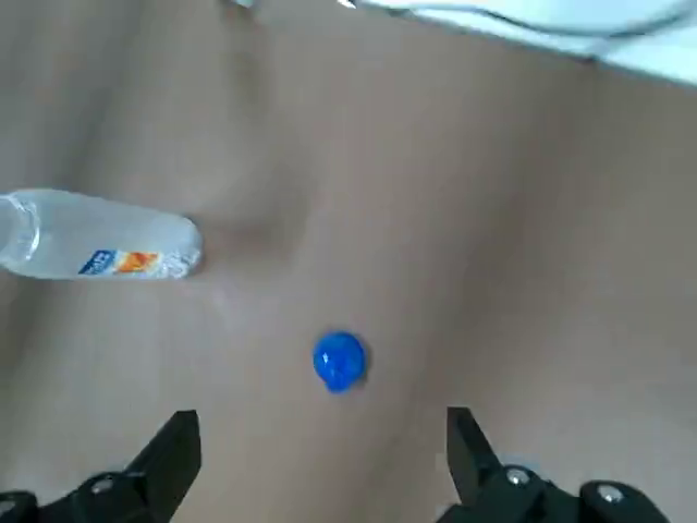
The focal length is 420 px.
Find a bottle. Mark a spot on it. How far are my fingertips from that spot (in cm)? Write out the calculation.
Where the fingertips would meet: pixel (326, 411), depth: about 15.6 cm
Bottle: pixel (59, 234), depth: about 38.7 cm
Forward = object depth - fingertip depth = 38.7 - 15.6 = 23.1 cm
Right of the fingertips: about -26.0 cm
Down from the fingertips: about -8.1 cm
Total distance = sqrt(forward^2 + right^2 + down^2) = sqrt(23.1^2 + (-26.0)^2 + (-8.1)^2) = 35.7 cm
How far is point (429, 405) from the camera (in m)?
0.49
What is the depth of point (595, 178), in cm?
45.4
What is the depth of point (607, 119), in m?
0.45
